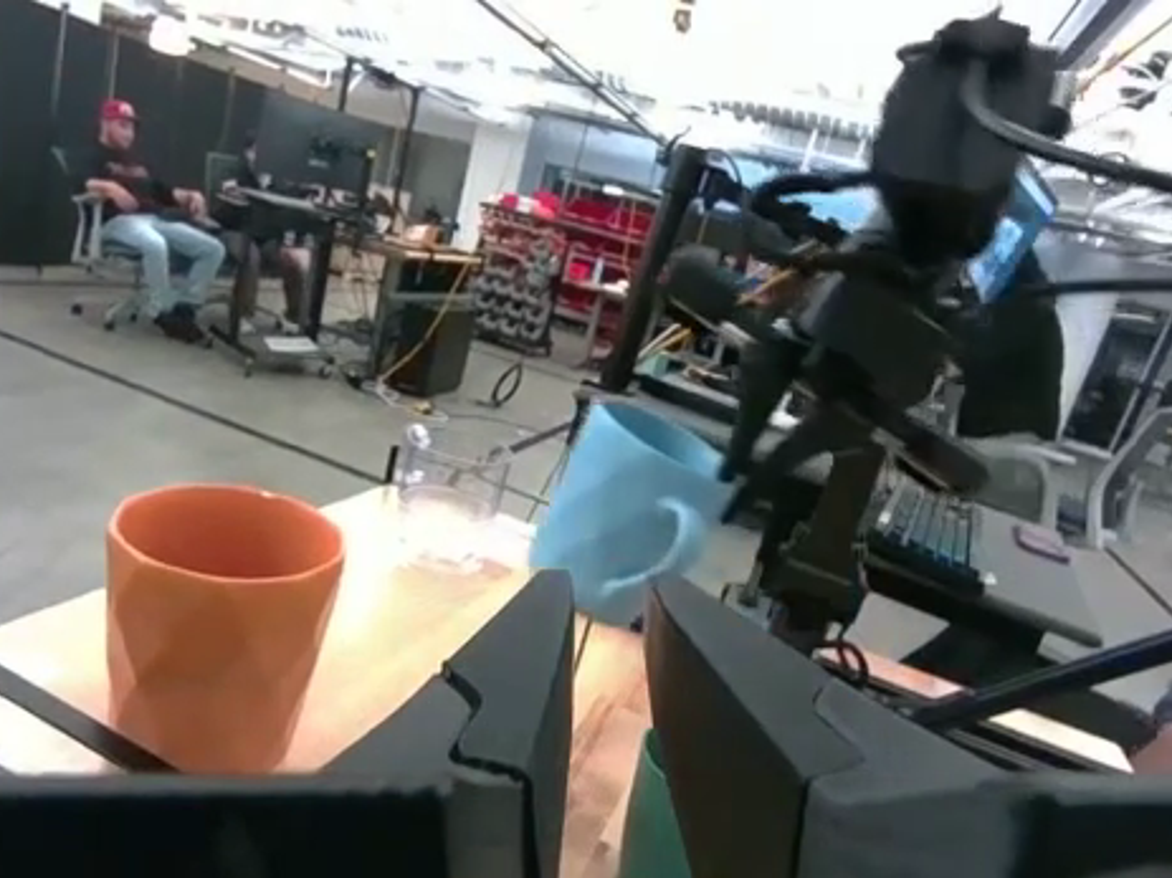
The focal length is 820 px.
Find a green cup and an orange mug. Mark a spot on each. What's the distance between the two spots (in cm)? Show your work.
Green cup: pixel (656, 876), depth ~ 48.4 cm
Orange mug: pixel (221, 552), depth ~ 33.9 cm
Difference across the image ~ 29.0 cm
Depth difference = 48.4 - 33.9 = 14.5 cm
Distance = sqrt(difference across the image**2 + depth difference**2) = sqrt(29.0**2 + 14.5**2) = 32.4 cm
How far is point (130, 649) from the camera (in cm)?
28.2
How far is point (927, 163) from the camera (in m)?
0.328
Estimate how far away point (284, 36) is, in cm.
507.0
